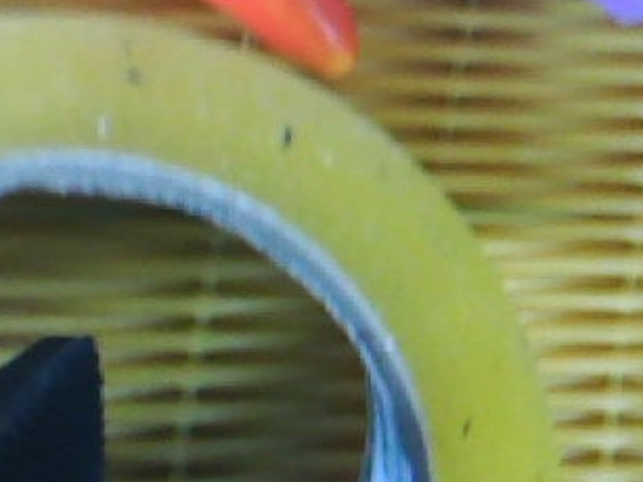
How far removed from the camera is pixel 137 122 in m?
0.115

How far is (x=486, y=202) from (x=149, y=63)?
76 millimetres

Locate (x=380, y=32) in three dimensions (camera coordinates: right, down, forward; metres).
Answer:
(0.010, -0.034, 0.167)

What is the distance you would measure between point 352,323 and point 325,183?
17mm

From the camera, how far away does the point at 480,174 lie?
172 millimetres

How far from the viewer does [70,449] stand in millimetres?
104

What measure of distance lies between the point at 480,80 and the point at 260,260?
0.154 ft

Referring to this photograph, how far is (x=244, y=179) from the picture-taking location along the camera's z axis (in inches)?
4.58

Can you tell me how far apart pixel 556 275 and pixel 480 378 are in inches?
2.29

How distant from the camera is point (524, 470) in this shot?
0.124 metres

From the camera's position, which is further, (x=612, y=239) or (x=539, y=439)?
(x=612, y=239)

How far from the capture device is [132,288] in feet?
0.545

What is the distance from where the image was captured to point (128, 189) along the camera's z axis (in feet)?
0.384

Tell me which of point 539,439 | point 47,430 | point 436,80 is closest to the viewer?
point 47,430

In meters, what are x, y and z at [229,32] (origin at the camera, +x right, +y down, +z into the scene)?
(-0.015, -0.033, 0.163)

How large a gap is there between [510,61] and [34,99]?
3.34 inches

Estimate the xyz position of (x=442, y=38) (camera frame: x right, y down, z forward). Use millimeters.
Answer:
(20, -33, 168)

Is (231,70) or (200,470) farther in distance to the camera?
(200,470)

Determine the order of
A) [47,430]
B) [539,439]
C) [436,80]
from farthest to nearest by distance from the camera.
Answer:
[436,80], [539,439], [47,430]

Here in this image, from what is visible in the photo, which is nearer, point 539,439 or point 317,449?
point 539,439

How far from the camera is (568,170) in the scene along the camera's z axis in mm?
173

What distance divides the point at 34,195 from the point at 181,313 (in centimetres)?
2.9

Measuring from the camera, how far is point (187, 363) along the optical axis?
169 millimetres
